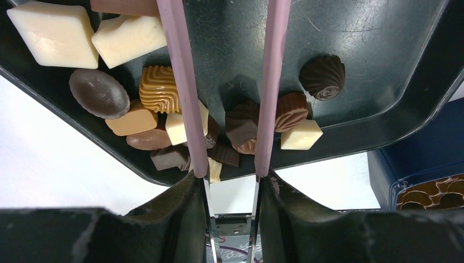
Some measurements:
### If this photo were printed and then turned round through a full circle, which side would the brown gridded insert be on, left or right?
right

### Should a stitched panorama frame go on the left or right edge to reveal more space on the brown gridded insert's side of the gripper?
right

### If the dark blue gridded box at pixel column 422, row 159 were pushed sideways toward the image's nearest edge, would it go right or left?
right

